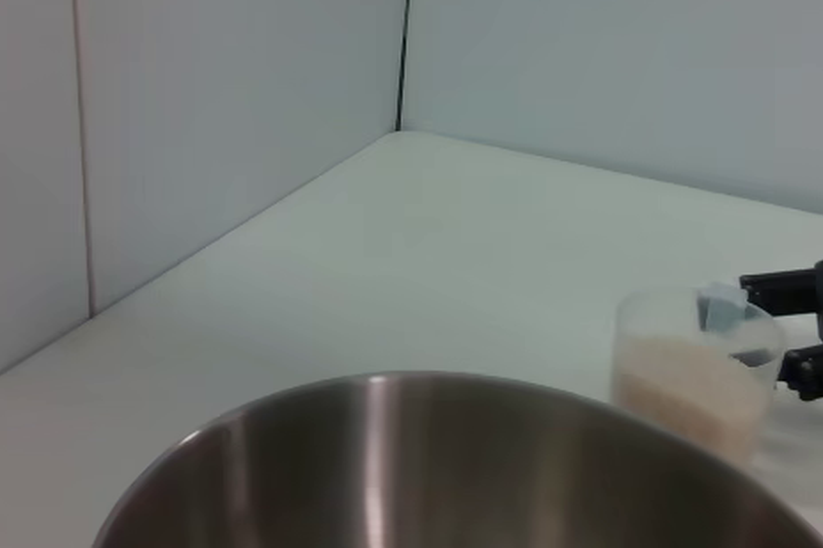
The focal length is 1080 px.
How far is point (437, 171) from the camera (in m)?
0.84
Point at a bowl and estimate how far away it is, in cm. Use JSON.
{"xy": [490, 518], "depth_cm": 40.1}
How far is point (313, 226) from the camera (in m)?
0.74
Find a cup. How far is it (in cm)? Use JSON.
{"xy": [694, 375], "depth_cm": 46.7}
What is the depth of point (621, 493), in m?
0.38
